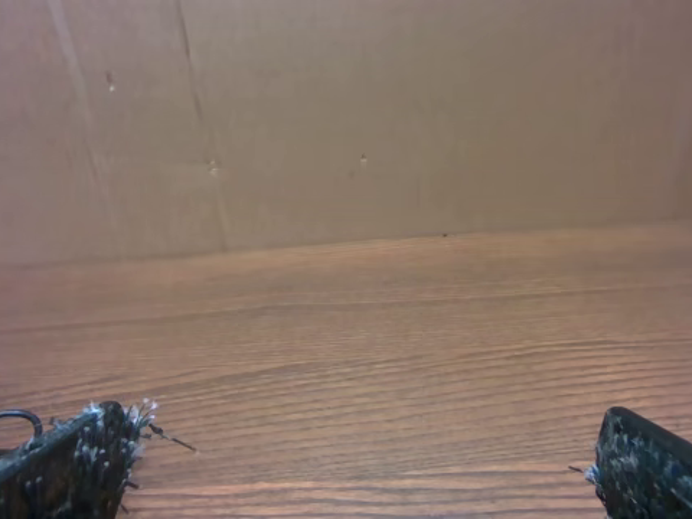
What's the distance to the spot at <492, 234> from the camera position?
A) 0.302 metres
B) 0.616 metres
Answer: B
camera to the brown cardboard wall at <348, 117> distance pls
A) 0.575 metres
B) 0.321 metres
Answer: A
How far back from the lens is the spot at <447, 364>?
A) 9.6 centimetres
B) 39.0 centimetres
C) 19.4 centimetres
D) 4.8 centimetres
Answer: B
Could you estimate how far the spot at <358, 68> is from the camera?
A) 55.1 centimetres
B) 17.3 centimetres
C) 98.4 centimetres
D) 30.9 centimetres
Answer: A
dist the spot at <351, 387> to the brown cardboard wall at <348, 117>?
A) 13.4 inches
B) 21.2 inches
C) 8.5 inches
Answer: A
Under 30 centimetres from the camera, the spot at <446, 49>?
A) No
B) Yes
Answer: A
